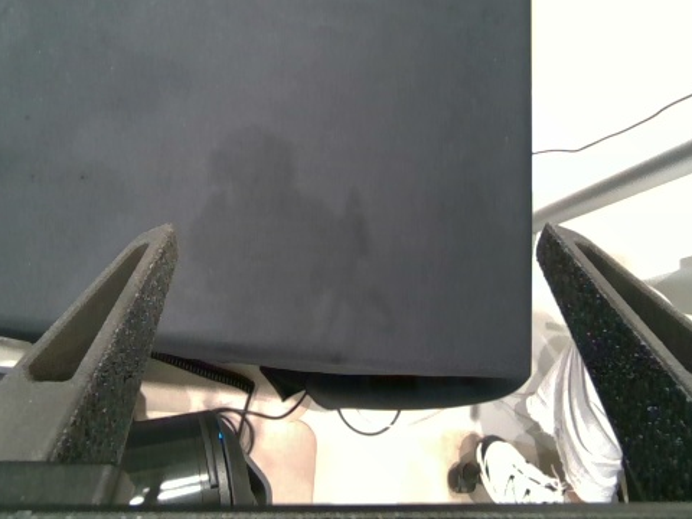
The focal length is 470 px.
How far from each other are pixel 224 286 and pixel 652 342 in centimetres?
29.3

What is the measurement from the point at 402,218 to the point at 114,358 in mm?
325

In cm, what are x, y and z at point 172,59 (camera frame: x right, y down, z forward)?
(-13.8, -15.8, 36.0)

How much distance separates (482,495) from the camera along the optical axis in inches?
42.91

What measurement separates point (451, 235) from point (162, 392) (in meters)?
0.837

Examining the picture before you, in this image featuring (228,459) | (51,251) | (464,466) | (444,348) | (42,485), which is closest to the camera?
(42,485)

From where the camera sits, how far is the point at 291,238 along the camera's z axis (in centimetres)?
36.3

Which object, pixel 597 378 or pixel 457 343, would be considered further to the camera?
pixel 457 343

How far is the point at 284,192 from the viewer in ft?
1.207

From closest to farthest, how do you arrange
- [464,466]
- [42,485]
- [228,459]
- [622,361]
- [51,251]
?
[42,485] → [622,361] → [228,459] → [51,251] → [464,466]

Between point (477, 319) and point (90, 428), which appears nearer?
point (90, 428)

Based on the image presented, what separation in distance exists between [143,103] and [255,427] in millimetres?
870

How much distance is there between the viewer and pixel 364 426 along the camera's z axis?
113.1 cm

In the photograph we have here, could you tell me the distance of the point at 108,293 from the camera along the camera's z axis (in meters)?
0.094

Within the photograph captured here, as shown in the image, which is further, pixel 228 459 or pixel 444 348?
pixel 444 348

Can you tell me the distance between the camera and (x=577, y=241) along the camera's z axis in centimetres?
11.7

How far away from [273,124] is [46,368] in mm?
323

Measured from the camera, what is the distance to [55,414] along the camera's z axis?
2.71 inches

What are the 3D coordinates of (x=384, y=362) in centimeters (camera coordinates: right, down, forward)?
(2.9, 8.1, 36.9)

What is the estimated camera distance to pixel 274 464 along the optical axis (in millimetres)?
1050

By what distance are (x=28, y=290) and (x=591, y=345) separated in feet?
1.095

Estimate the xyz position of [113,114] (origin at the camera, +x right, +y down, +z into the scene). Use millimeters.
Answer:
(-175, -109, 339)

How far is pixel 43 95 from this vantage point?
1.073 feet
